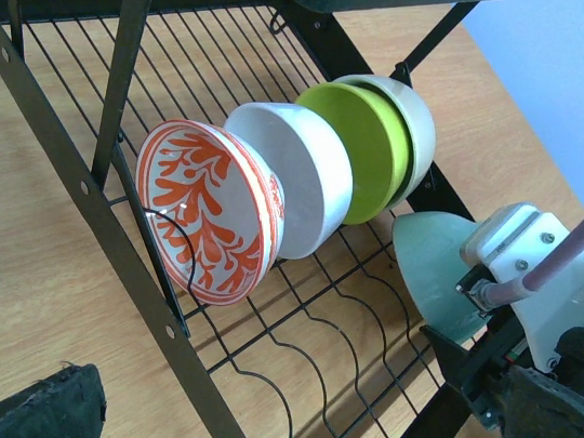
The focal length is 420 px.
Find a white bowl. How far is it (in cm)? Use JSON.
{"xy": [299, 145], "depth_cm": 25.7}
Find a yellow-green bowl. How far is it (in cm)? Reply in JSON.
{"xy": [369, 125], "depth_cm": 30.4}
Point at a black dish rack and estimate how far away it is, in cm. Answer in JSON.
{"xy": [125, 61], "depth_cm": 16.0}
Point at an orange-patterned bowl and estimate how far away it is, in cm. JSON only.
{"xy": [203, 177], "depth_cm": 29.6}
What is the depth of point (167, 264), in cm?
29.4
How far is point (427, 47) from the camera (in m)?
0.34
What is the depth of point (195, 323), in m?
0.30
